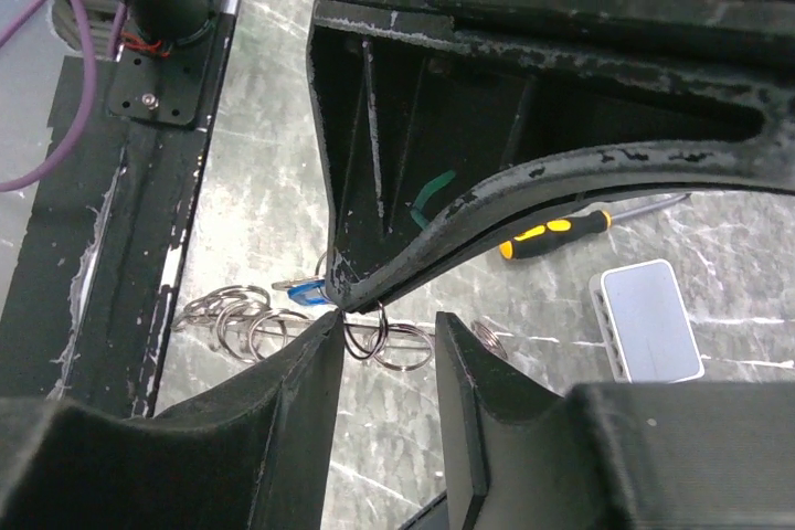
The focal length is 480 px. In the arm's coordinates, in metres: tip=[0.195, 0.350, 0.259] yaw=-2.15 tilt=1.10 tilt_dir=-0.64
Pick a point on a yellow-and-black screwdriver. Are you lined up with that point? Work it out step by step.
Yellow-and-black screwdriver: at (553, 236)
Where the gripper would land, going straight down: (363, 352)
Gap right in the picture ~ 0.155 m
Gap up in the picture ~ 0.095 m
Picture right, in the arm's axes = (cos(yaw), sin(yaw)) = (cos(-2.15), sin(-2.15)) = (-0.547, -0.837)
Picture up, in the arm's axes = (-sin(yaw), cos(yaw)) = (0.837, -0.547)
Move = gap right * picture right + gap up * picture up = 0.155 * (-0.547, -0.837) + 0.095 * (0.837, -0.547) = (-0.005, -0.182) m
Goal = tip + move = (0.195, 0.350) + (-0.005, -0.182) = (0.190, 0.168) m
Distance to move = sqrt((-0.005)**2 + (-0.182)**2) = 0.182 m
Lined up (within 0.02 m)? 0.182 >= 0.02, so no
